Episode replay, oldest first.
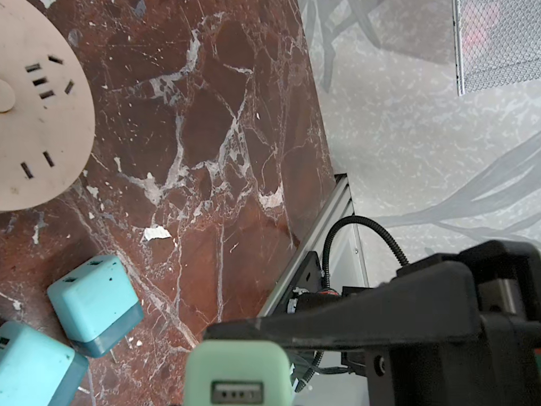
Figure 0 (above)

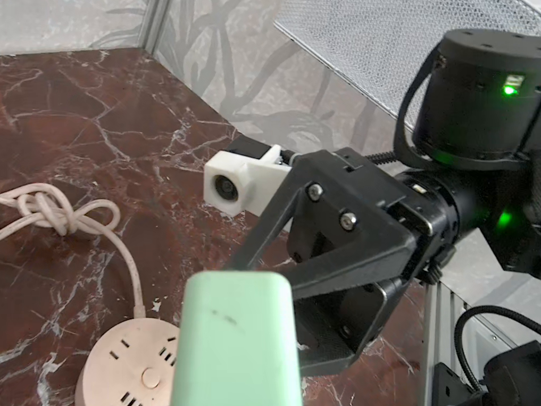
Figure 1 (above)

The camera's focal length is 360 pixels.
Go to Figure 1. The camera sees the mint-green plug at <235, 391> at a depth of 2.6 inches.
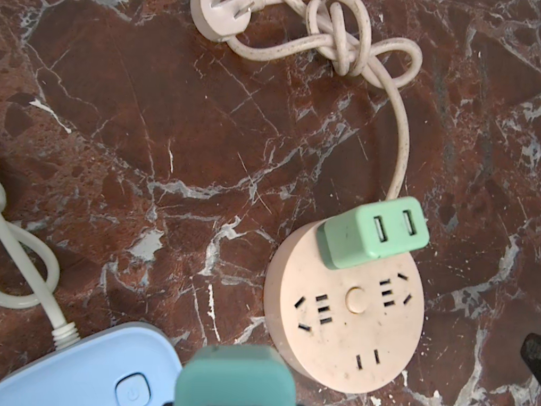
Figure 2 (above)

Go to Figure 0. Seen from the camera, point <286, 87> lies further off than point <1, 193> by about 13.2 inches.
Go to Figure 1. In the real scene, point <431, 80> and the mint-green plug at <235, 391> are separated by 7.9 inches, point to point.
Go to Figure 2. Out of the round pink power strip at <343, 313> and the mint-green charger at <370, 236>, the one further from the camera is the round pink power strip.
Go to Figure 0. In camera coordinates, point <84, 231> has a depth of 8.8 inches.
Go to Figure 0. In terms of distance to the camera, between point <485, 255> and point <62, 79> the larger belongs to point <62, 79>.
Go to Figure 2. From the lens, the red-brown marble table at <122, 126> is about 8.6 inches away.
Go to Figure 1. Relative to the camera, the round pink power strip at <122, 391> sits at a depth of 10.0 inches.
